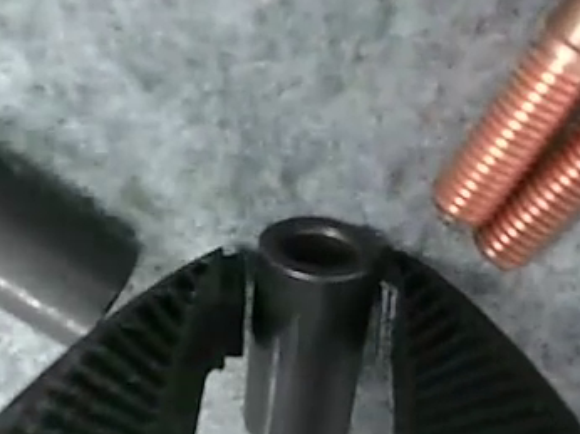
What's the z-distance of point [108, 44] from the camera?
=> 4.4 in
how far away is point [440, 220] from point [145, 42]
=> 2.1 in
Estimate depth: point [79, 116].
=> 4.6 in
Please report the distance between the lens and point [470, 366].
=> 4.0 in
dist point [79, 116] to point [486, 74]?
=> 2.4 in
